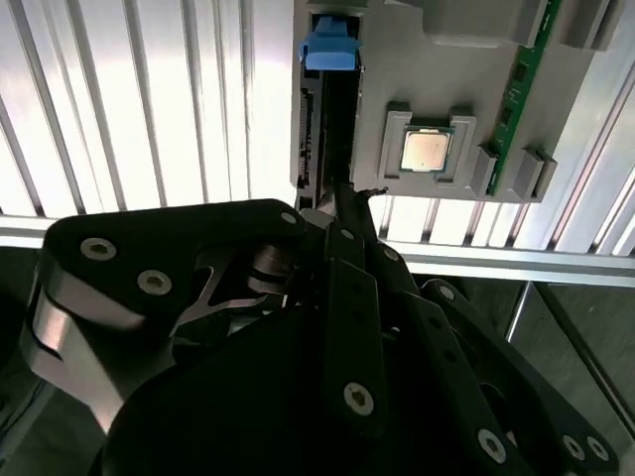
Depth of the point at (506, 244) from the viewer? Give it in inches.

Depth: 14.4 inches.

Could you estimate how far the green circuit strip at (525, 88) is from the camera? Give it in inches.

Roughly 10.1 inches from the viewpoint.

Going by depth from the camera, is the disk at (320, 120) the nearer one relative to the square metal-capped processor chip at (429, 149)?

yep

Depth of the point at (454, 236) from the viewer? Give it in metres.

It's about 0.360 metres away.

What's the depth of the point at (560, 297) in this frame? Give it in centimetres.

Its depth is about 130.3 centimetres.

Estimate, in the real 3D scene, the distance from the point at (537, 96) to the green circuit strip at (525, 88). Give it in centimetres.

About 3.4 centimetres apart.

